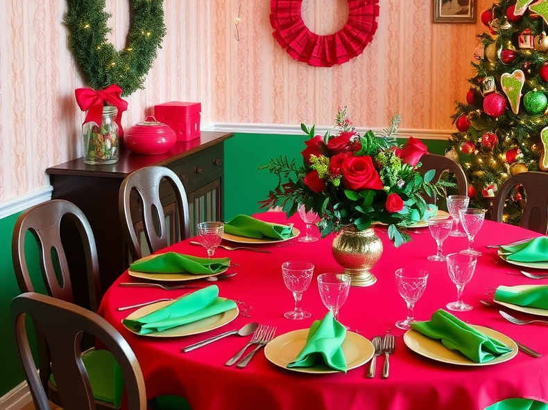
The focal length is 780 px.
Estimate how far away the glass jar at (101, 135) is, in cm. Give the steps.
Edge pixels: (104, 104), (108, 164)
Physical span ≈ 27.6 cm
Span in pixels = sqrt((108 - 104)^2 + (164 - 104)^2) = 60 px
Distance = focal length * physical span / span in pixels = 780 * 27.6 / 60 = 358.8 cm
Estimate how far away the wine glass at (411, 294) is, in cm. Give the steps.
Edge pixels: (408, 267), (409, 328)
Physical span ≈ 15.3 cm
Span in pixels = sqrt((409 - 408)^2 + (328 - 267)^2) = 61 px
Distance = focal length * physical span / span in pixels = 780 * 15.3 / 61 = 195.6 cm
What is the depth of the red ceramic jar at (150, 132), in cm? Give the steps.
Edge pixels: (123, 136), (176, 136)
Physical span ≈ 25.9 cm
Span in pixels = 176 - 123 = 53 px
Distance = focal length * physical span / span in pixels = 780 * 25.9 / 53 = 381.2 cm
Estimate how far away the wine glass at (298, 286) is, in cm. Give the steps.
Edge pixels: (298, 261), (294, 319)
Physical span ≈ 15.0 cm
Span in pixels = sqrt((298 - 294)^2 + (319 - 261)^2) = 58 px
Distance = focal length * physical span / span in pixels = 780 * 15.0 / 58 = 201.7 cm
